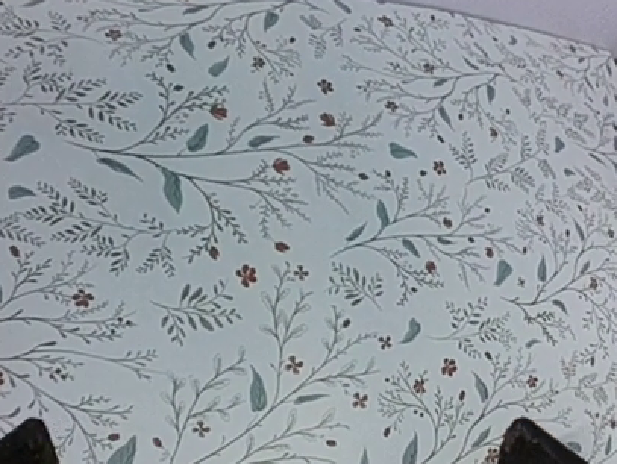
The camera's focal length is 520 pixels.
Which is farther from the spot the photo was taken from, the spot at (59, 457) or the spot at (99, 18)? spot at (99, 18)
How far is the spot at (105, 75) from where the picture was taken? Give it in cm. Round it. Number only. 42
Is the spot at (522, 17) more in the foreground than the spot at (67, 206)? No
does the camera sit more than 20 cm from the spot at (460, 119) Yes
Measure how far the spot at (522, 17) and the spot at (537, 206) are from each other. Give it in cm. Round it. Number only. 30
